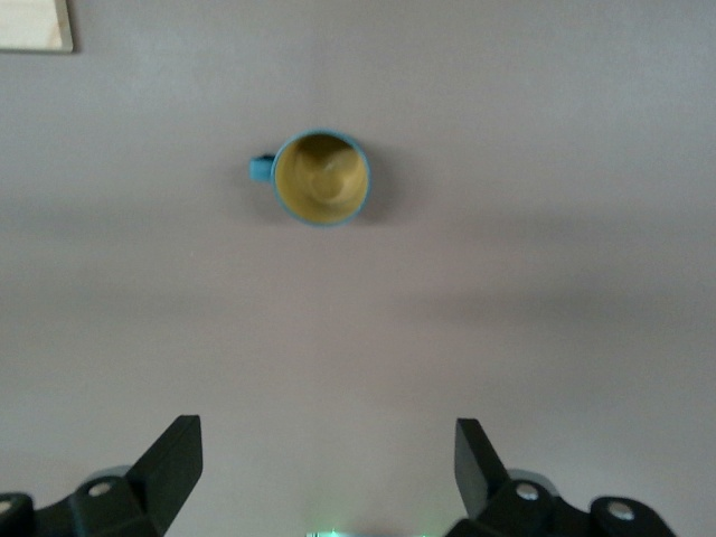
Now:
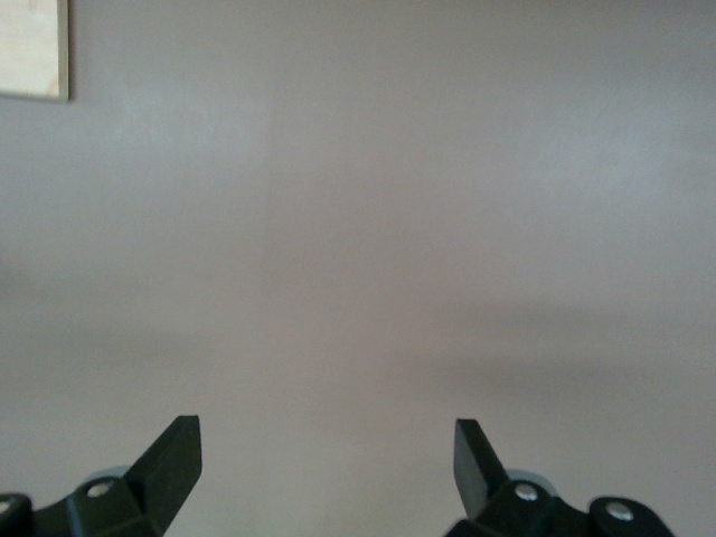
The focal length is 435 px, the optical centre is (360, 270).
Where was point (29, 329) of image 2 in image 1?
[73, 310]
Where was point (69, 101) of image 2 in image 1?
[74, 51]
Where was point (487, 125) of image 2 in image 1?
[570, 42]
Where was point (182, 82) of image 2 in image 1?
[202, 17]
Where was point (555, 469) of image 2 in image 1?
[632, 420]
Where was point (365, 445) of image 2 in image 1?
[431, 407]
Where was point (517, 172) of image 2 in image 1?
[605, 99]
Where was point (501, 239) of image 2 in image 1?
[583, 180]
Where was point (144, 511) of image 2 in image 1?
on the gripper
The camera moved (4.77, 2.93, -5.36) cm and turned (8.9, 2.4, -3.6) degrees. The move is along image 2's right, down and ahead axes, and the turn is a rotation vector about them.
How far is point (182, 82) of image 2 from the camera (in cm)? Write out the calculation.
In image 1: (202, 17)
Lens distortion: small
Corrected for the turn = (202, 17) rotated by (-8.9, -2.4, 3.6) degrees = (207, 89)
Shift in x = 207 - 182 = 25 px
Pixels from centre = 207 - 360 = -153 px
Depth = (focal length * move right - pixels from centre * move ahead) / shift = (435 * 4.77 - (-153) * (-5.36)) / 25 = (2074.95 - 820.08) / 25 = 1254.87 / 25 = 50.2 cm
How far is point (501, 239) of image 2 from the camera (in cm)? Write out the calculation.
In image 1: (583, 180)
Lens distortion: small
Corrected for the turn = (583, 180) rotated by (-8.9, -2.4, 3.6) degrees = (560, 263)
Shift in x = 560 - 501 = 59 px
Pixels from centre = 560 - 360 = 200 px
Depth = (focal length * move right - pixels from centre * move ahead) / shift = (435 * 4.77 - 200 * (-5.36)) / 59 = (2074.95 - (-1072)) / 59 = 3146.95 / 59 = 53.3 cm
